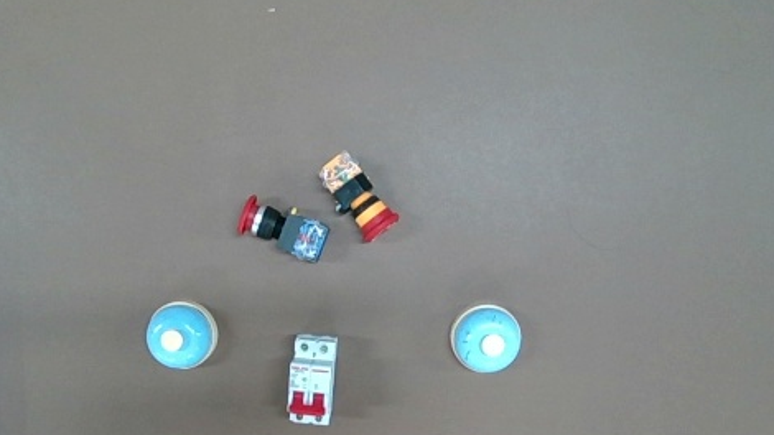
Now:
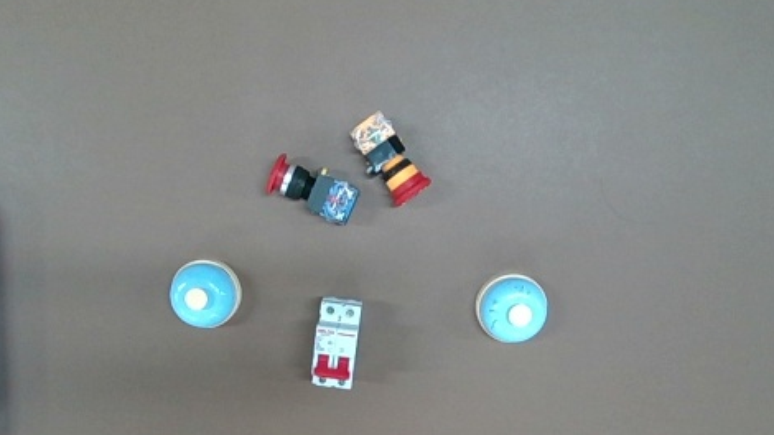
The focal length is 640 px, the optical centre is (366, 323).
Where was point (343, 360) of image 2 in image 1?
[318, 396]
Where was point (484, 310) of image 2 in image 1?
[458, 341]
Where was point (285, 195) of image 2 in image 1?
[256, 235]
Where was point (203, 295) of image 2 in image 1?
[178, 337]
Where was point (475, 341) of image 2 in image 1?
[450, 373]
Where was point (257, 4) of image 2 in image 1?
[224, 52]
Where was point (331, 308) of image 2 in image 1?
[306, 345]
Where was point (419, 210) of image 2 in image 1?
[389, 245]
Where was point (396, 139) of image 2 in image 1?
[362, 177]
